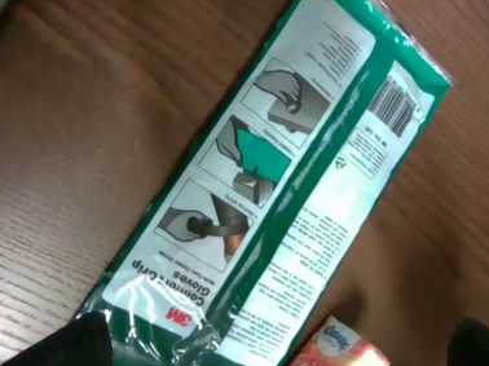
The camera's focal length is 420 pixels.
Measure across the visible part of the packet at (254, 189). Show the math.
Actual size ≈ 13.1 cm
Edge pixels: (190, 147), (347, 249)
Size in the image = √((347 - 190)² + (249 - 147)²) = 187 px
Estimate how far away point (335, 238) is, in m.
0.299
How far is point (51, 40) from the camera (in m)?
0.234
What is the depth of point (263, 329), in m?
0.285
